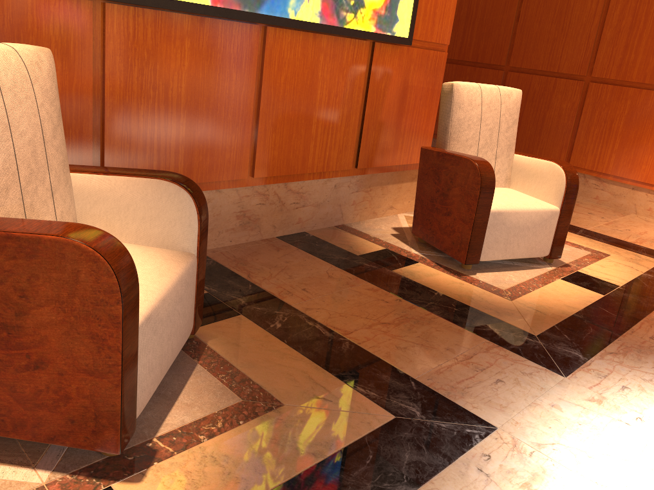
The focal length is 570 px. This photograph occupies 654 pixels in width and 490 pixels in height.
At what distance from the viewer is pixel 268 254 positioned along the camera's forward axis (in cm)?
296

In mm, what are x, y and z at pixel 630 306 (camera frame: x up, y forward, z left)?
(-311, 2910, -1540)

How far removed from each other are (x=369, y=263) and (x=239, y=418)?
148cm

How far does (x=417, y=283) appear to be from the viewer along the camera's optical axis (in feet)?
9.33

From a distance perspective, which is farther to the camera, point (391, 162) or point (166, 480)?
point (391, 162)

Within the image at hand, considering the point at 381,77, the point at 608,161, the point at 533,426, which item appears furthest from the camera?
the point at 608,161

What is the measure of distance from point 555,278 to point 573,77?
9.09 feet

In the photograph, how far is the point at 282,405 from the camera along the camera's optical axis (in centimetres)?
178

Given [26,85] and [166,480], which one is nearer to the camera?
[166,480]

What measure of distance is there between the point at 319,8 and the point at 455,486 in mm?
2246

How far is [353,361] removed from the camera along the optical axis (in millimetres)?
2073

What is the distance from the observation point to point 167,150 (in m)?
2.54

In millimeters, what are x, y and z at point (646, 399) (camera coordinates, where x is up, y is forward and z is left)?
(-556, 2077, -1150)

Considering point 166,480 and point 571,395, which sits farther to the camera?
point 571,395

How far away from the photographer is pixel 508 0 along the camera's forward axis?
17.7ft

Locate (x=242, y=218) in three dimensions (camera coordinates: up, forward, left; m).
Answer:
(0.14, 3.03, 0.45)

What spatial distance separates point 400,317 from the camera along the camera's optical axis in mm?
2462

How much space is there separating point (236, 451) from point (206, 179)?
4.93ft

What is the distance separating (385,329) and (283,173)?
45.0 inches

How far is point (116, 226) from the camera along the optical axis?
6.22 ft

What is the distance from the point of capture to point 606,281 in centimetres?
323

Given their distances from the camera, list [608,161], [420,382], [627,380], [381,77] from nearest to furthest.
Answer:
[420,382]
[627,380]
[381,77]
[608,161]

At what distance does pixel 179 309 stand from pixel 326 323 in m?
0.74
